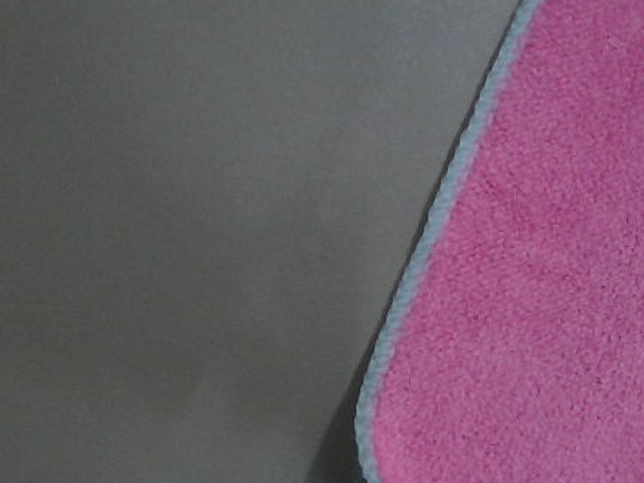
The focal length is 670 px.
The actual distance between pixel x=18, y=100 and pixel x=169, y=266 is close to five centimetres.
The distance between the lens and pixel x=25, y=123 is fifteen centimetres.
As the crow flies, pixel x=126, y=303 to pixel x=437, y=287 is eight centimetres.
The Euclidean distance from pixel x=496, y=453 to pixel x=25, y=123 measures fifteen centimetres.
